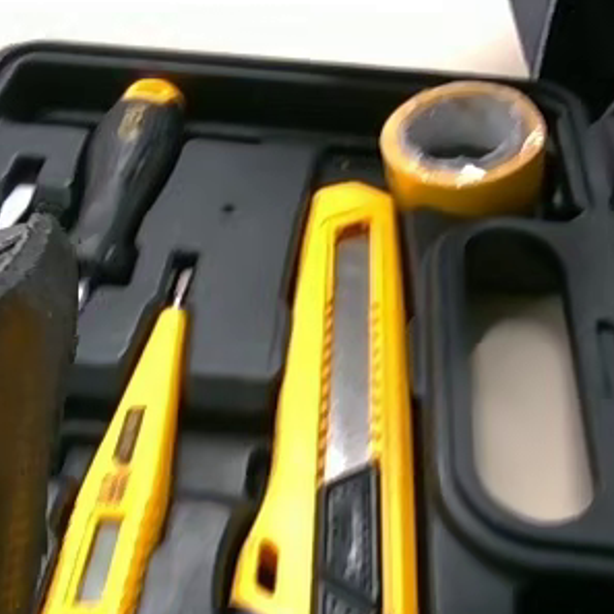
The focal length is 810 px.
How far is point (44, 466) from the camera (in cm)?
8.2
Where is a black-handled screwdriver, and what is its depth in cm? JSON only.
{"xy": [133, 149], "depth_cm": 23.9}
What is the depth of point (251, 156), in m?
0.248
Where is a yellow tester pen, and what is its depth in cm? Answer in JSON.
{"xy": [325, 590], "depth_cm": 15.7}
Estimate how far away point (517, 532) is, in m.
0.159
